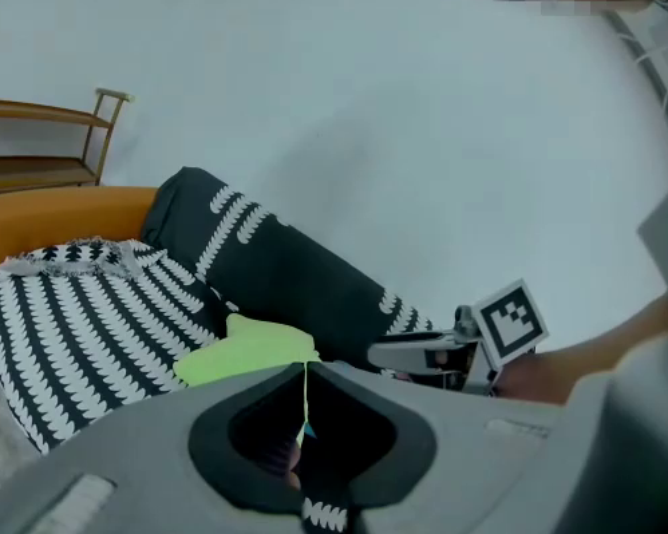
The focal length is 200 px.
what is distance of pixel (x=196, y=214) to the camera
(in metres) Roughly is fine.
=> 0.54 m
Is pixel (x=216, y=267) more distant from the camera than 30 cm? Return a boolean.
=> true
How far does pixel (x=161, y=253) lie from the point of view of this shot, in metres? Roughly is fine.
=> 0.51 m
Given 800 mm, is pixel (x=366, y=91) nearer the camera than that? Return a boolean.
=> true
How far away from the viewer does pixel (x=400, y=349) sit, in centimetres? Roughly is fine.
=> 22 cm
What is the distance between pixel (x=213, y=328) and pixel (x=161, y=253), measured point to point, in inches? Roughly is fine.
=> 13 in
